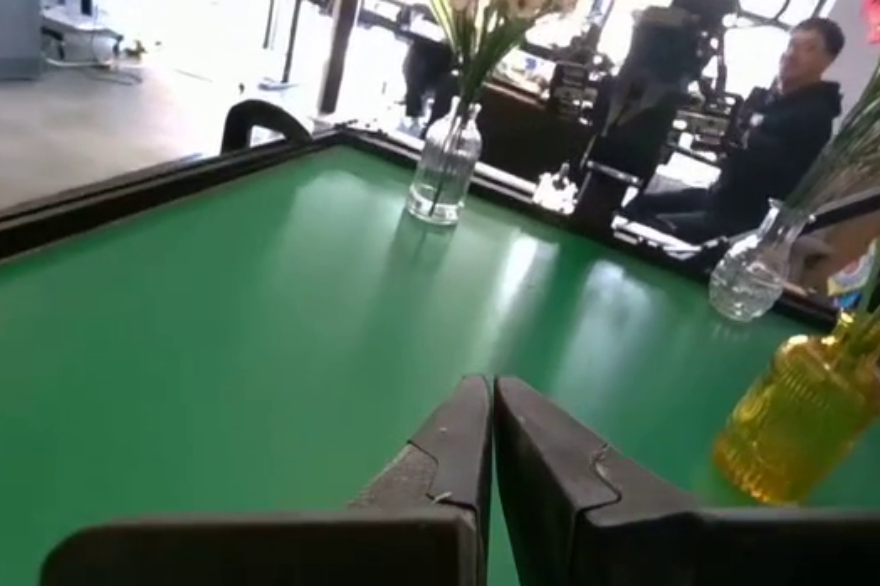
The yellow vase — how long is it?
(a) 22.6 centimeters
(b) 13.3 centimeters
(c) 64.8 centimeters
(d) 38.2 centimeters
b

